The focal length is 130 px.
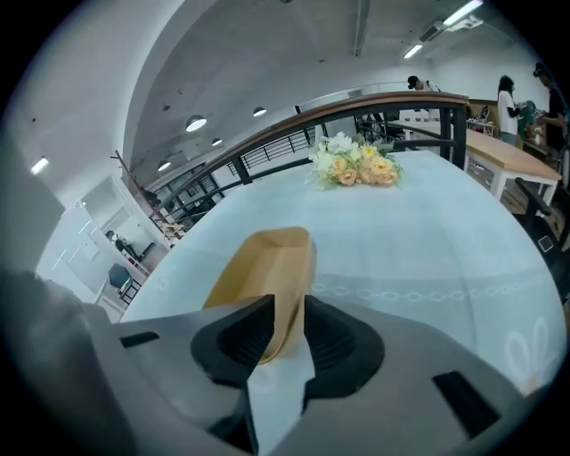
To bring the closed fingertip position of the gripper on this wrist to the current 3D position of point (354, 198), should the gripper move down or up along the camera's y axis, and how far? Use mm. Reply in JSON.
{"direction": "up", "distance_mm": 122}

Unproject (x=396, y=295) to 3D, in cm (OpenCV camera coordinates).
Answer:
(11.9, 7.1, 11.3)

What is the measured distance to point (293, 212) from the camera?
31.9 cm

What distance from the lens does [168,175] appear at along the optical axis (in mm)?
4506

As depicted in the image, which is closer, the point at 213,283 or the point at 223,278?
the point at 223,278

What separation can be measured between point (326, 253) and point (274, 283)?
0.291 ft

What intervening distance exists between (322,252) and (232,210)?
1.377 feet

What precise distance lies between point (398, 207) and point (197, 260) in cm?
47.4

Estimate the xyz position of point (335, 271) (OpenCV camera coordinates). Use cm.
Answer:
(6.4, 5.5, 16.8)

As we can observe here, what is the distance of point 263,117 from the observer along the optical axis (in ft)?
16.603

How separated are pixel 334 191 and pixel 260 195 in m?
0.293

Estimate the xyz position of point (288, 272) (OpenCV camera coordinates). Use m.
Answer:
(0.002, 0.052, 0.159)

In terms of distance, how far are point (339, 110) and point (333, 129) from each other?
20.946ft

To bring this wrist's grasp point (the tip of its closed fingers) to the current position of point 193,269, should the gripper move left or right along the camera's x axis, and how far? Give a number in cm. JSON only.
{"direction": "left", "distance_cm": 22.5}

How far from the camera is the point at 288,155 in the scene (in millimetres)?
6120

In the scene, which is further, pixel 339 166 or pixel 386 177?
pixel 339 166

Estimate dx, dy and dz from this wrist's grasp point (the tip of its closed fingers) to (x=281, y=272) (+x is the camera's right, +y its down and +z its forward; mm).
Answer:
(1, 0, 57)

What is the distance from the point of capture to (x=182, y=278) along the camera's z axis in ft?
0.923

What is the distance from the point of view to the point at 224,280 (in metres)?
0.157

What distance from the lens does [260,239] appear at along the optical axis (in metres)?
0.189

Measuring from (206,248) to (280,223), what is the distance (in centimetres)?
23.1

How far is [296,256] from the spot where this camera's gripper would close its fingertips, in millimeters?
69

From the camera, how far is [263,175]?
2.823 ft

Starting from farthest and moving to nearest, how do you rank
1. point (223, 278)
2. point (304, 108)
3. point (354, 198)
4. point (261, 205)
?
point (304, 108), point (261, 205), point (354, 198), point (223, 278)

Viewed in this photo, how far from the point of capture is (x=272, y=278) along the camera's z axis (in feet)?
0.529

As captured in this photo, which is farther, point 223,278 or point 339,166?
point 339,166

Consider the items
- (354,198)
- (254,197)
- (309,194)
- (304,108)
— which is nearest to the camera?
(354,198)
